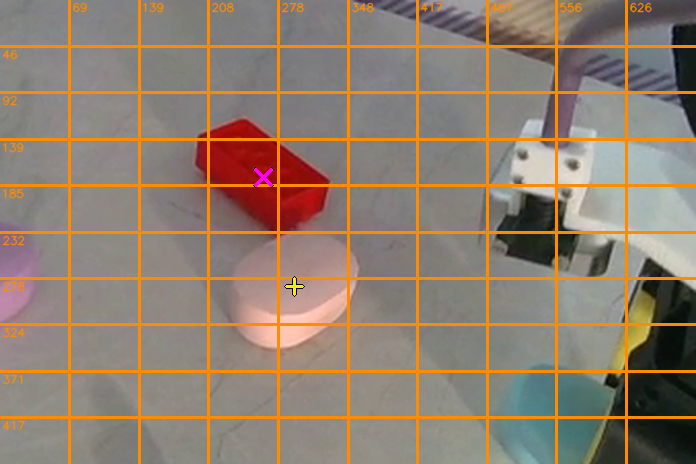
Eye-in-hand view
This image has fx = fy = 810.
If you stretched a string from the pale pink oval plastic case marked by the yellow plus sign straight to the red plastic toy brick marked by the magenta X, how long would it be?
7.8 centimetres.
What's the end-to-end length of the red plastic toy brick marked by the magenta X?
7.0 centimetres.
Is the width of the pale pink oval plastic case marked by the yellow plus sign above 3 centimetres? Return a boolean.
True
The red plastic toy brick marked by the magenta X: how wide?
3.7 centimetres.
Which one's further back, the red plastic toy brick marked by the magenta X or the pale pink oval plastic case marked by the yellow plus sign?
The red plastic toy brick.
